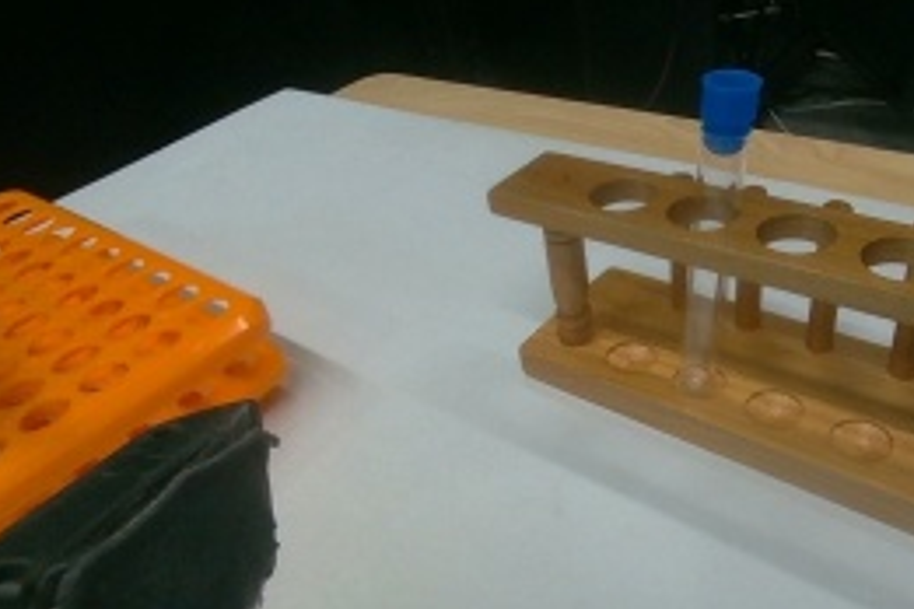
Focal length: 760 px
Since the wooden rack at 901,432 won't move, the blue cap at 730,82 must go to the right in the image to meet it.
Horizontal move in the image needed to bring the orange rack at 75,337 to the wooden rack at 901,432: right.
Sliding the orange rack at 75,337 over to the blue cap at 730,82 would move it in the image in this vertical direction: up.
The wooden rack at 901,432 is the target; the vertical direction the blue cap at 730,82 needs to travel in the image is down.
